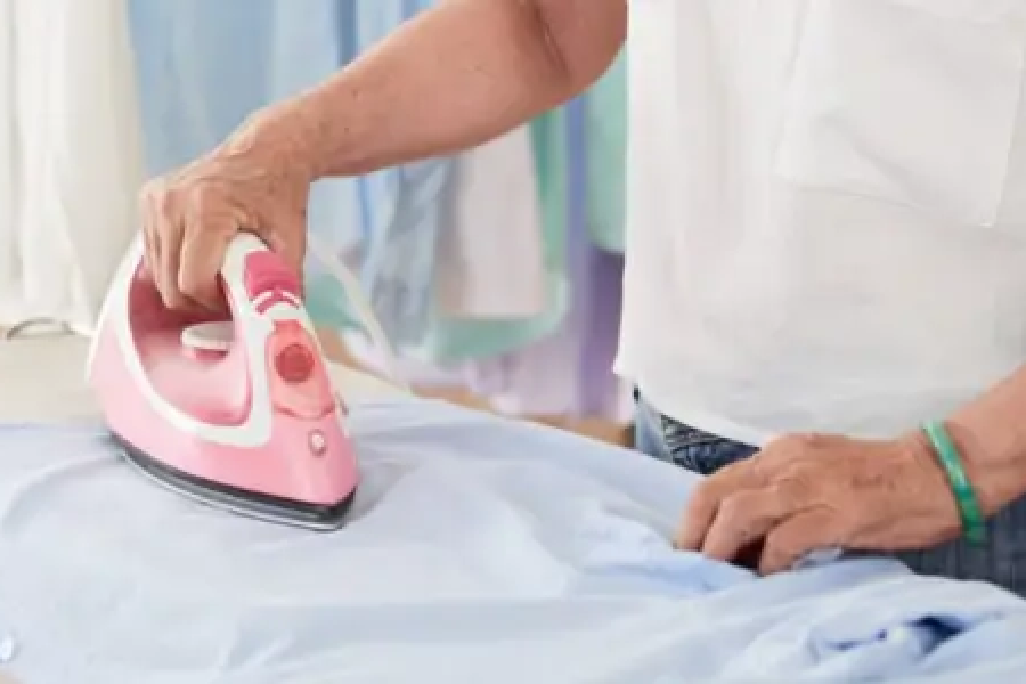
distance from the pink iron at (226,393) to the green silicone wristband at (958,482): 0.52 m
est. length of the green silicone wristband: 0.08 m
